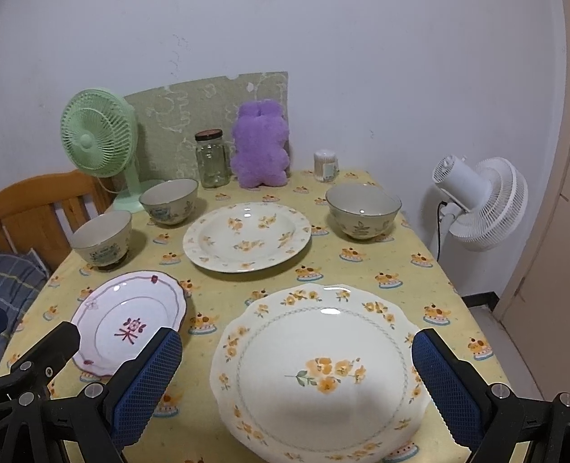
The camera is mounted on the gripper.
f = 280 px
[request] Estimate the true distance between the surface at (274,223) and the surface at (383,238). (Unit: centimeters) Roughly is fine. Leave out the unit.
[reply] 19
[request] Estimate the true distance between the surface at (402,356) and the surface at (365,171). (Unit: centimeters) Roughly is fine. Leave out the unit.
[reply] 60
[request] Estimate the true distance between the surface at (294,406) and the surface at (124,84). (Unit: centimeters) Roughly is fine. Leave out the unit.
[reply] 82
